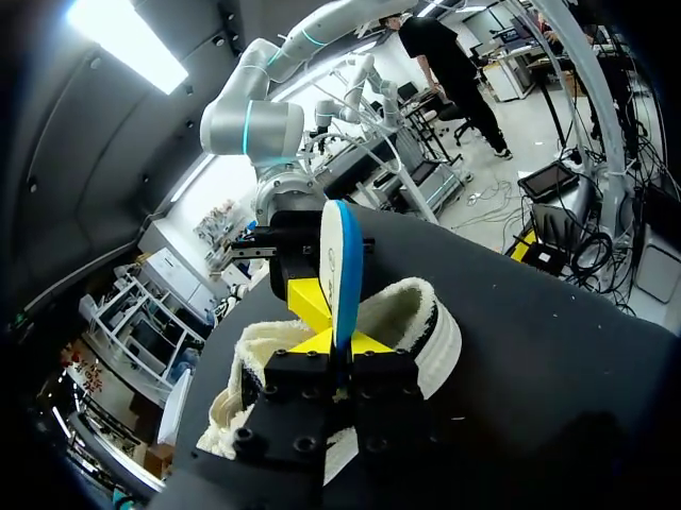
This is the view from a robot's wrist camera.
Depth to the surface at (x=186, y=266), please.
A. 265.7 inches
B. 86.0 inches
C. 49.0 inches
D. 151.2 inches
D

Determine the distance from the insole at (x=344, y=265) to the surface at (x=317, y=186).
A. 8.5 inches
B. 4.5 inches
A

Judging by depth only, is the insole at (x=344, y=265) nearer to the viewer than the surface at (x=421, y=148)?
A. Yes
B. No
A

What is the true 3D distance from the surface at (x=178, y=326) to the surface at (x=434, y=205)?
A. 82.4 inches
B. 43.9 inches
C. 154.6 inches
D. 23.4 inches
C

Give the 3D distance separating the surface at (x=186, y=266) and the surface at (x=421, y=148).
A. 300.6 inches
B. 497.4 inches
C. 181.6 inches
C

what depth is the surface at (x=524, y=319) at
A. 18.0 inches
B. 4.3 inches
C. 8.8 inches
B

Of the surface at (x=317, y=186) and the surface at (x=178, y=326), which is a longer way from the camera?
A. the surface at (x=178, y=326)
B. the surface at (x=317, y=186)
A

If you stretched a string from the surface at (x=524, y=319) straight to the surface at (x=467, y=241), how long would it be?
A. 37.0 inches
B. 18.1 inches
C. 4.4 inches
D. 8.9 inches
C

